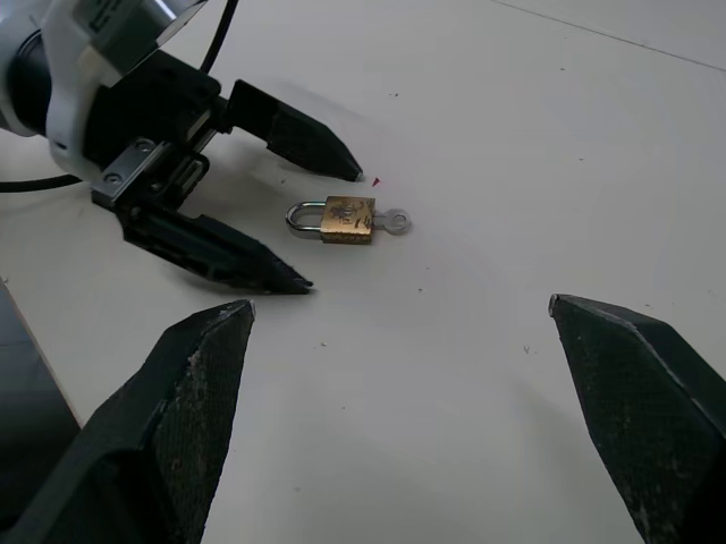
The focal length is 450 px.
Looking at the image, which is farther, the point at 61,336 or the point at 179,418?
the point at 61,336

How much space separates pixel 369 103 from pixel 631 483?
0.237 metres

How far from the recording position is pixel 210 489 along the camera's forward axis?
0.076 metres

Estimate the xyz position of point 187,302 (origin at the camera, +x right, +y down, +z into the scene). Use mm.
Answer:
(-71, 13, 188)

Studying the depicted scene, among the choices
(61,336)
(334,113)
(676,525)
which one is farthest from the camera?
(334,113)

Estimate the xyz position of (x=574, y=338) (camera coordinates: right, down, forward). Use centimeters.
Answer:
(4.5, 1.4, 9.2)

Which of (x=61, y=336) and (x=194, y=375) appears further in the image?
(x=61, y=336)

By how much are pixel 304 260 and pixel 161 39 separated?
9.8 cm

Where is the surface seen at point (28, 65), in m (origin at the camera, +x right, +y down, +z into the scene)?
(-0.126, -0.079, 0.169)

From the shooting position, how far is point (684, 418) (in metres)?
0.061

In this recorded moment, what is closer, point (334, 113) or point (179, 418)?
point (179, 418)

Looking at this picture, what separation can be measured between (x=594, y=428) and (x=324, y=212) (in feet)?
0.477

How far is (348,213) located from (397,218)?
0.077 ft

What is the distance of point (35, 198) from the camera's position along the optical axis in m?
0.230

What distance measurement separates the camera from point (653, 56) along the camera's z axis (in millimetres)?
282

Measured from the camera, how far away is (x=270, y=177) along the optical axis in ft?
0.752

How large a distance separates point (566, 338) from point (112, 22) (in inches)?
5.86

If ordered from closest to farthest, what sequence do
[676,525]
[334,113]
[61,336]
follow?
1. [676,525]
2. [61,336]
3. [334,113]

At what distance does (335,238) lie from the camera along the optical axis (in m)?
0.201

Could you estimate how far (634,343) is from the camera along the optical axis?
2.82 inches

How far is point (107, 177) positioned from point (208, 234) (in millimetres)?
42

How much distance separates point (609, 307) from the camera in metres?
0.086

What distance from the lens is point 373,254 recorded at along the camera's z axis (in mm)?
199
